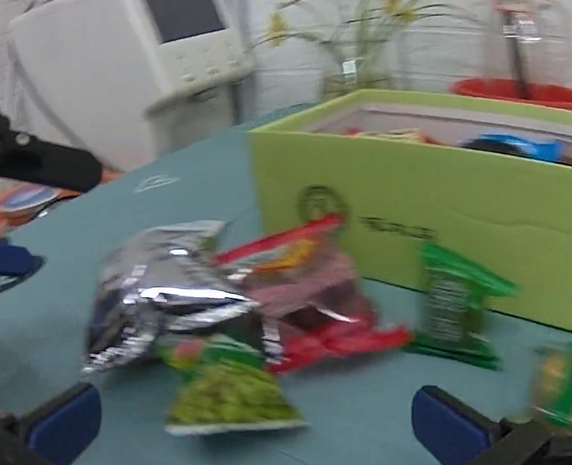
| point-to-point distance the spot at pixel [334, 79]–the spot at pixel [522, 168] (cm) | 48 |
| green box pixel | [535, 229] |
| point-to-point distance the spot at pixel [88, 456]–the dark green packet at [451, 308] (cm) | 18 |
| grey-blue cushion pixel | grey-blue cushion not visible |
